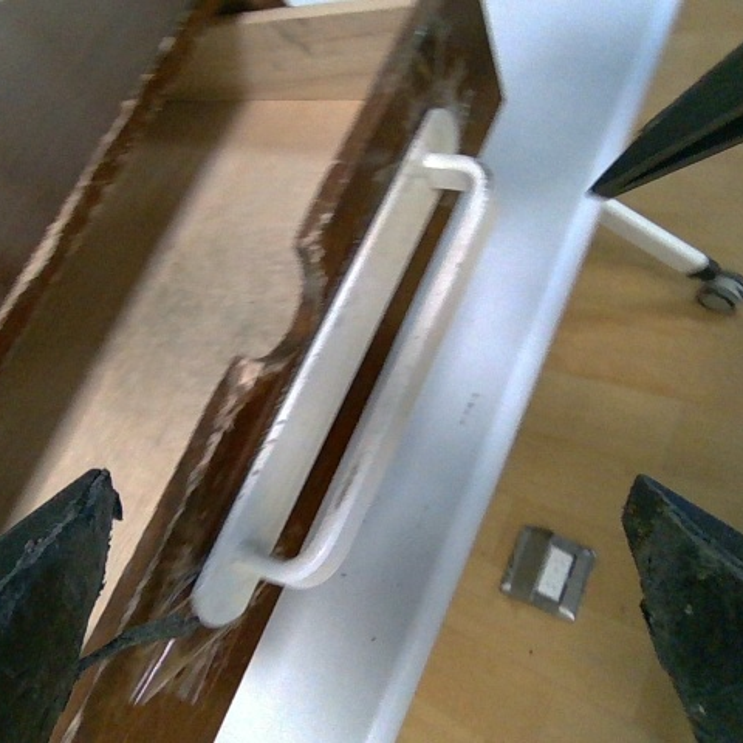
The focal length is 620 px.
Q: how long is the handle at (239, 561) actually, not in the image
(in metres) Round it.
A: 0.16 metres
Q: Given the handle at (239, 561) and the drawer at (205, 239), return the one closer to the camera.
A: The handle
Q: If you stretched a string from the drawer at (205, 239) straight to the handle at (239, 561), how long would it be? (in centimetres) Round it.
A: 19 centimetres
